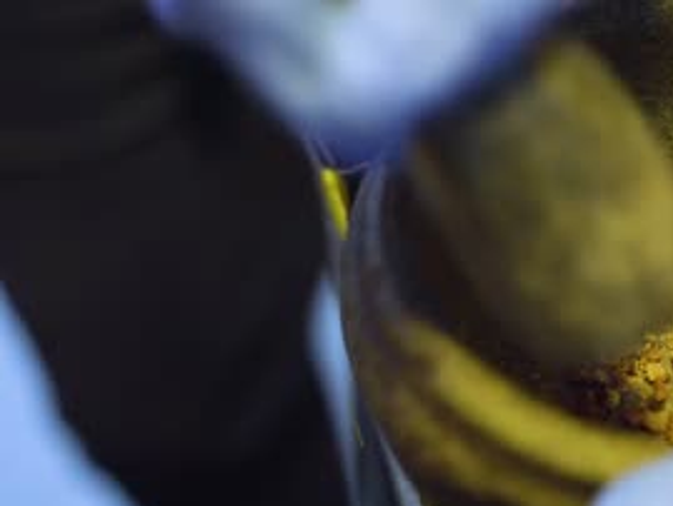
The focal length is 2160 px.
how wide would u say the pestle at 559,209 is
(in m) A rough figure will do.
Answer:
~0.06 meters.
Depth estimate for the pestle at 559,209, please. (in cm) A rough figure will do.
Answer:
~40 centimeters.
